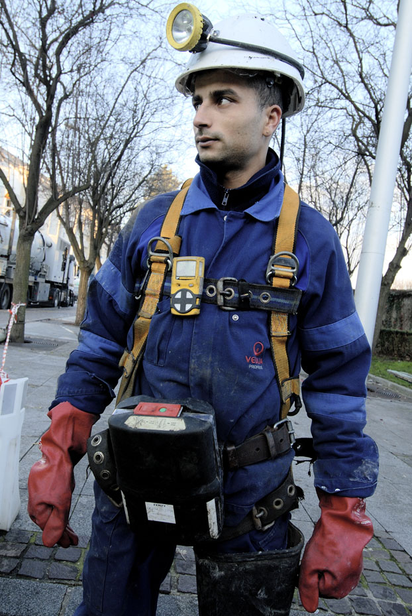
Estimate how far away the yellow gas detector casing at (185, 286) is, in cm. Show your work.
Opposite edges: (188, 256), (185, 316)
Actual span ~ 17.3 cm
Apparent span = sqrt((188 - 185)**2 + (316 - 256)**2) = 60 px
Focal length ~ 500 px
Distance = focal length * actual span / apparent span = 500 * 17.3 / 60 = 144.2 cm
